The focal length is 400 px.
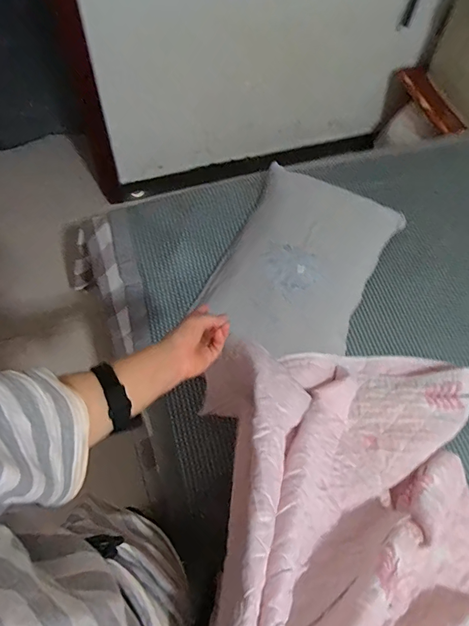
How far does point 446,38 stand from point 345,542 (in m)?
1.666

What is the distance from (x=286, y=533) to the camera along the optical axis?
45.2 cm

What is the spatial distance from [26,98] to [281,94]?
0.983 meters

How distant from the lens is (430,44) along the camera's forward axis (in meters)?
1.641

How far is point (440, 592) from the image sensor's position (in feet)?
2.380

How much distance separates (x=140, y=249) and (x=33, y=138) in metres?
0.861

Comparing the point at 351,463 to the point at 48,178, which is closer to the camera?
the point at 351,463

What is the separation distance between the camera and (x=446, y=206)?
48.07 inches

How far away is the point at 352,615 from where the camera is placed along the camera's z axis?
18.55 inches

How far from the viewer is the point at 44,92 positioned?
1.349 m

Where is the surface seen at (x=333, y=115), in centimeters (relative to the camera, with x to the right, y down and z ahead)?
(43.9, -87.5, 177.3)

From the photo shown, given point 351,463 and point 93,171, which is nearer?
point 351,463

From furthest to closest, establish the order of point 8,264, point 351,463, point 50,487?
point 8,264
point 351,463
point 50,487

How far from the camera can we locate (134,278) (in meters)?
1.024

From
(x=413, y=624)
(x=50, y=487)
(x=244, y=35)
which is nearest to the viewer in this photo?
(x=50, y=487)

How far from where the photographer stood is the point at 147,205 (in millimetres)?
1095

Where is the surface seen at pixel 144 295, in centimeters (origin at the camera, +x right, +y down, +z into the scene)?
(-22.8, -4.5, 101.3)

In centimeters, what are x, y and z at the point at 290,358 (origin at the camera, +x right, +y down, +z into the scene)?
(12.5, 10.0, 88.6)

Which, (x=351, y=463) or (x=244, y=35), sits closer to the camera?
(x=351, y=463)

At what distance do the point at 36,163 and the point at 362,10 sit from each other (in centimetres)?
135.4

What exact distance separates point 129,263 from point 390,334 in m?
0.713

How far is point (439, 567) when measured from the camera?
75.7 centimetres

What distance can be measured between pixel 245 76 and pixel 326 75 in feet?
1.112
